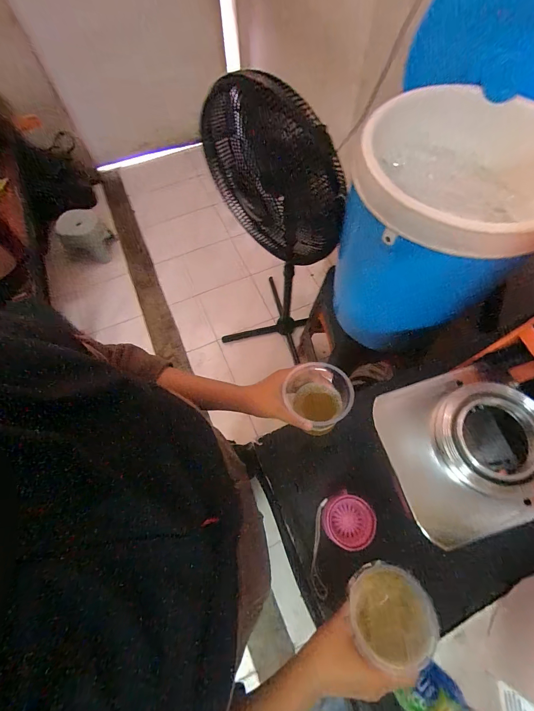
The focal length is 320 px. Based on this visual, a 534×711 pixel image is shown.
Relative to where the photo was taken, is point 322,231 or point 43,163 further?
point 43,163

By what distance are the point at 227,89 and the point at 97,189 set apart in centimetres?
166.8

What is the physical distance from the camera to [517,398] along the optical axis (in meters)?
0.361

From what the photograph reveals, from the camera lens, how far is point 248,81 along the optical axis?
58.9cm

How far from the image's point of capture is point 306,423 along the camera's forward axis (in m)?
0.406

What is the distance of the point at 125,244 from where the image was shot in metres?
1.934

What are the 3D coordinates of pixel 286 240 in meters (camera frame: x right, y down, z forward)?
(0.061, -0.357, 0.984)

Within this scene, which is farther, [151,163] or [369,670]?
[151,163]

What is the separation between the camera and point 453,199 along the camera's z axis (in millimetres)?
618

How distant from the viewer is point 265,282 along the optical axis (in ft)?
5.709

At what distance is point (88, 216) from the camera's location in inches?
72.62

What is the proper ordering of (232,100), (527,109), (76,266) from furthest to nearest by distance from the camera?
(76,266), (232,100), (527,109)

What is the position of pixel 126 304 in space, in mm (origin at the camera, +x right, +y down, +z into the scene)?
(-820, -296, 1846)

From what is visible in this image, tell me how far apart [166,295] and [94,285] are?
44.8 centimetres

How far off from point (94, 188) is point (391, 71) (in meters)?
1.856

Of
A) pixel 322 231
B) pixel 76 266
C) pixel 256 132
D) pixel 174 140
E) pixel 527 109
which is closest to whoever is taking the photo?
pixel 527 109

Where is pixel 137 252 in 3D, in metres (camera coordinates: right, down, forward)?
(-0.804, -0.636, 1.960)

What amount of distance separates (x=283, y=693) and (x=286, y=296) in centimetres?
150.5

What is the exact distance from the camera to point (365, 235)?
695mm

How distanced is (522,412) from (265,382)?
0.303 metres

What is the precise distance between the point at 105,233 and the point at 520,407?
84.13 inches

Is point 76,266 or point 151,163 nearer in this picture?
point 76,266

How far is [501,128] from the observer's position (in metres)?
0.533
